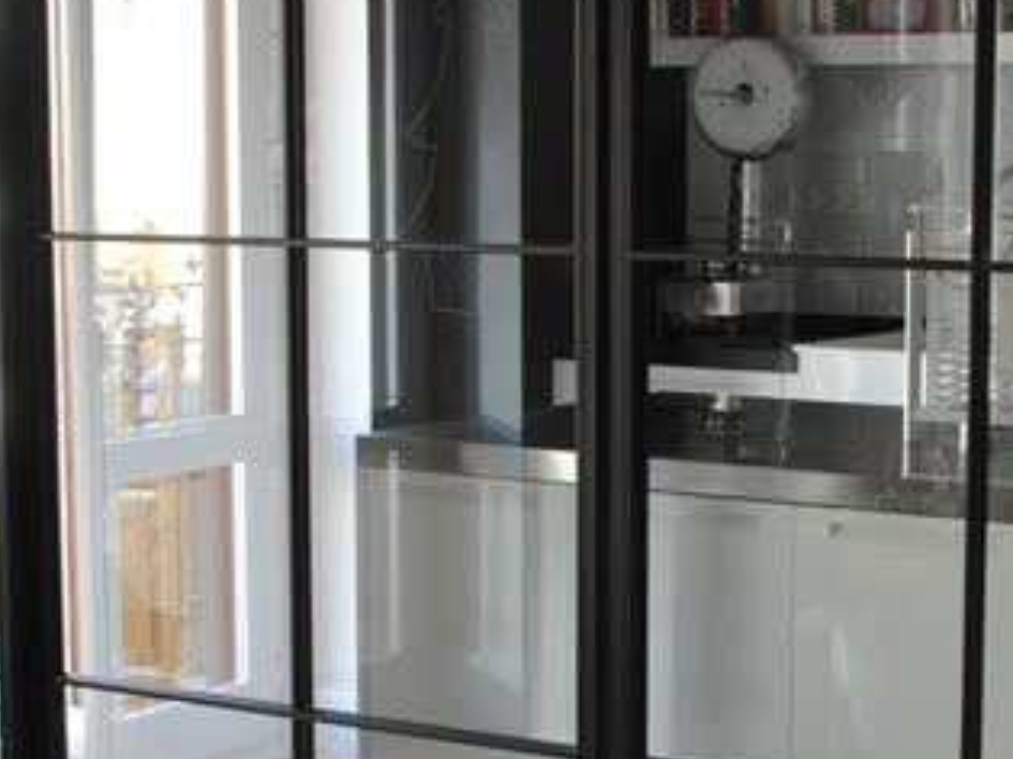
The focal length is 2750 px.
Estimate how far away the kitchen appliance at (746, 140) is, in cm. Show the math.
Endpoints: (757, 36), (725, 340)
Actual size ~ 34.4 cm
Apparent size = sqrt((757 - 725)**2 + (340 - 36)**2) = 306 px
Distance from the camera = focal length * actual size / apparent size = 2750 * 34.4 / 306 = 309.2 cm
